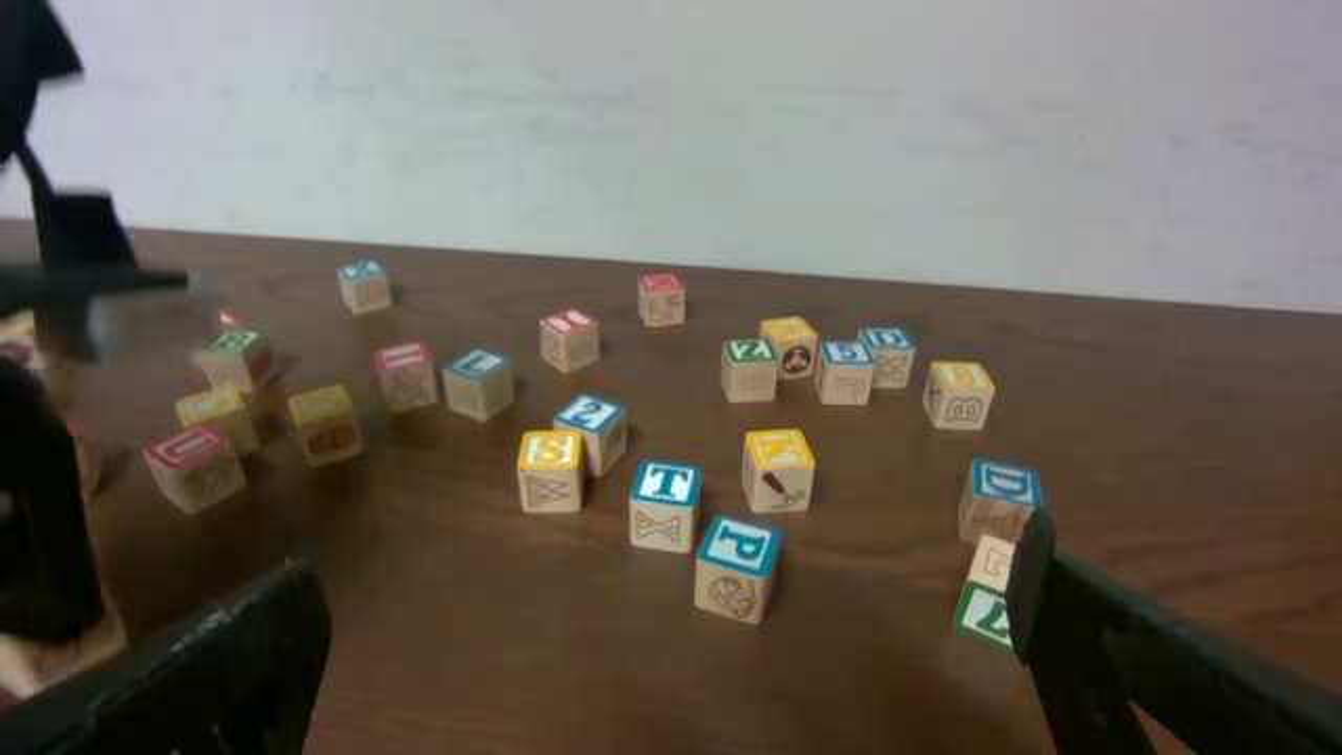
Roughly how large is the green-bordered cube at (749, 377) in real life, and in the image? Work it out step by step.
True size ≈ 4.0 cm
Endpoints: (749, 338), (749, 401)
Size in pixels = 401 - 338 = 63 px
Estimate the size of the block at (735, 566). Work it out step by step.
True size ≈ 4.1 cm
Endpoints: (723, 615), (747, 521)
Size in pixels = √((747 - 723)² + (615 - 521)²) = 97 px
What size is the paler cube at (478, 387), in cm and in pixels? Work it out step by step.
True size ≈ 4.3 cm
Endpoints: (478, 349), (478, 420)
Size in pixels = 420 - 349 = 71 px
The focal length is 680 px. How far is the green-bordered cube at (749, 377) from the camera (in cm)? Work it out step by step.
Distance from the camera = focal length · true size / size in pixels = 680 · 4.0 / 63 = 43.2 cm
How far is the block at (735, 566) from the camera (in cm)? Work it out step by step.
Distance from the camera = focal length · true size / size in pixels = 680 · 4.1 / 97 = 28.7 cm
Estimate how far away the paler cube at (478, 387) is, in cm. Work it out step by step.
Distance from the camera = focal length · true size / size in pixels = 680 · 4.3 / 71 = 41.2 cm
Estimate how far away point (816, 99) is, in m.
0.531
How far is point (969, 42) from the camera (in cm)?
49.5
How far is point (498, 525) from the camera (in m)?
0.338
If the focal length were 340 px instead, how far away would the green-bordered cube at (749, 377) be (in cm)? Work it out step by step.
Distance from the camera = focal length · true size / size in pixels = 340 · 4.0 / 63 = 21.6 cm
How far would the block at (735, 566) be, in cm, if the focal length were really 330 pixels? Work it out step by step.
Distance from the camera = focal length · true size / size in pixels = 330 · 4.1 / 97 = 13.9 cm
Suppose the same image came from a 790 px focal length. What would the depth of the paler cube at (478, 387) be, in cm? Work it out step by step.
Distance from the camera = focal length · true size / size in pixels = 790 · 4.3 / 71 = 47.8 cm
